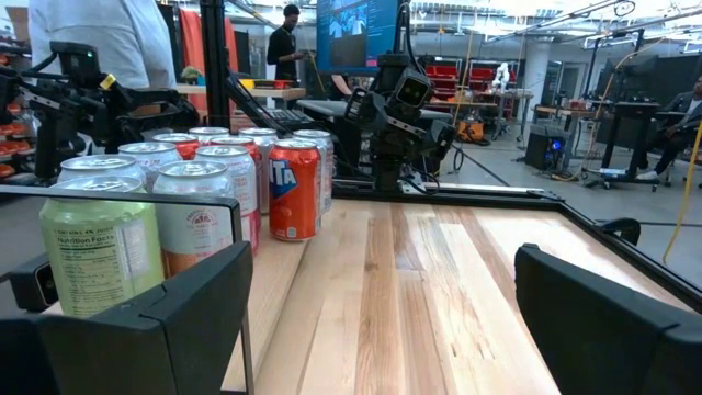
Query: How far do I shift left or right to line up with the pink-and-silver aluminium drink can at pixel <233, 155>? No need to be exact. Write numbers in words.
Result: five inches left
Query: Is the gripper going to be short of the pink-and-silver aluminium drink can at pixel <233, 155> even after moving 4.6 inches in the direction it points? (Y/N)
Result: Y
